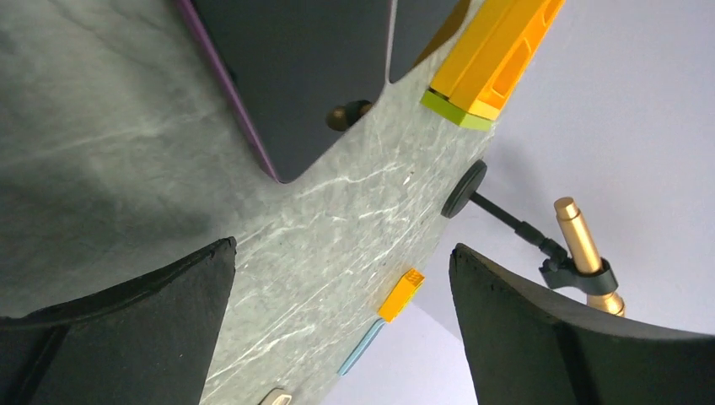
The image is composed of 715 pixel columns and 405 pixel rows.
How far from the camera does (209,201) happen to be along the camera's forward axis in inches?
5.34

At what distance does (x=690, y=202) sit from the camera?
17.28 inches

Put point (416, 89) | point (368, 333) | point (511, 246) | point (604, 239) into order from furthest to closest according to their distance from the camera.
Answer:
1. point (368, 333)
2. point (511, 246)
3. point (604, 239)
4. point (416, 89)

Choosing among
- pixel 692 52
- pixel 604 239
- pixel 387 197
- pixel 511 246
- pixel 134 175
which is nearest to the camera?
pixel 134 175

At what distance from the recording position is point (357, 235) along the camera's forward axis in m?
0.309

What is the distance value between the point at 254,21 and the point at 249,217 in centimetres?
8.7

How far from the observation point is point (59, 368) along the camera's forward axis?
0.061m

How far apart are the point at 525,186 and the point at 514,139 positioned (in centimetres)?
8.7

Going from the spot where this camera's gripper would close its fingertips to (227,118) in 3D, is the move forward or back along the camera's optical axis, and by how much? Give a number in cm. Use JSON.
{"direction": "back", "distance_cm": 3.1}

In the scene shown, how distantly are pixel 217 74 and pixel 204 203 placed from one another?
0.170 feet

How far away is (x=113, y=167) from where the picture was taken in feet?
0.318

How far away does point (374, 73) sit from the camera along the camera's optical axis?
16.2 centimetres

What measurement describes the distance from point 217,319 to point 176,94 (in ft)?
0.254

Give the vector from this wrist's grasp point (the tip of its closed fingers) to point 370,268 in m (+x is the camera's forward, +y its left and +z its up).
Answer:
(0.276, -0.022, -0.057)

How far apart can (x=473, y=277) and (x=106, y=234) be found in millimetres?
114

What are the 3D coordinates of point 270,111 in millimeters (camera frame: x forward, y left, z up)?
(123, 29, 31)

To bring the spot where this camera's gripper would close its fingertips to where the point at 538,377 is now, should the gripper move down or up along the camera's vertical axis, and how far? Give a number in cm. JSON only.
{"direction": "down", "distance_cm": 1.9}

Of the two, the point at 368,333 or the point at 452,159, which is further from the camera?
the point at 368,333

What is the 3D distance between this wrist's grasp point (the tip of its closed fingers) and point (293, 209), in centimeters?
5.2

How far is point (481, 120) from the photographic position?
0.270m

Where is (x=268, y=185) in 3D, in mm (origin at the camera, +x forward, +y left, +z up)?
(160, 39, 9)

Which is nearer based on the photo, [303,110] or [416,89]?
[303,110]

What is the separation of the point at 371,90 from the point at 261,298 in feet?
0.466

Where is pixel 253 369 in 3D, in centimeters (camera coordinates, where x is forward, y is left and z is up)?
(30.0, 8.6, -13.7)

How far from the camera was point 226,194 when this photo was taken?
0.463ft

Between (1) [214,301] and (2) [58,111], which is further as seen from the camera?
(1) [214,301]

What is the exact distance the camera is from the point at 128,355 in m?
0.080
